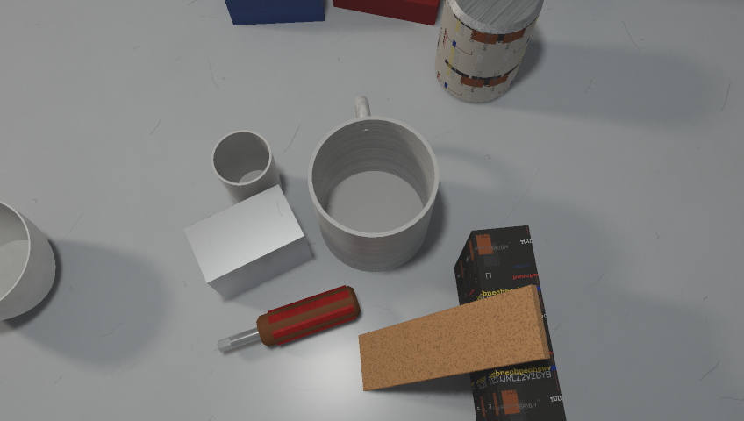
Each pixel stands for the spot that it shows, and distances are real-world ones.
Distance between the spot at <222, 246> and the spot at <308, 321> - 9 centimeters
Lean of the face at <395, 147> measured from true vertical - 0°
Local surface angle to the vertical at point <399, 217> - 90°
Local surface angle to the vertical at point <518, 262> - 90°
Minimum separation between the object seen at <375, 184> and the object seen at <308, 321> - 2 centimeters
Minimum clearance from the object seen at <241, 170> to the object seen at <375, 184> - 3 centimeters
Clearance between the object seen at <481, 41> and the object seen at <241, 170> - 17 centimeters
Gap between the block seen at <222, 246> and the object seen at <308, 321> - 3 centimeters
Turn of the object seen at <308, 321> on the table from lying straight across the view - 19°
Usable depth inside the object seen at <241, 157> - 7 centimeters
